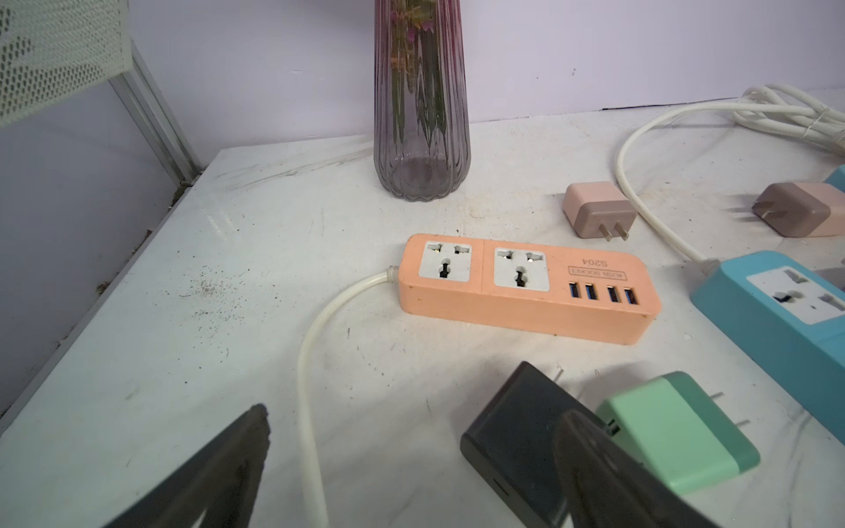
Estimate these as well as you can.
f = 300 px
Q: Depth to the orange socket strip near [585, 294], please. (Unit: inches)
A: I'd estimate 7.1 in.
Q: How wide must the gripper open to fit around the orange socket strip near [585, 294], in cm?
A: roughly 5.6 cm
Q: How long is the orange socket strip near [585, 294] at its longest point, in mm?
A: Maybe 158 mm.
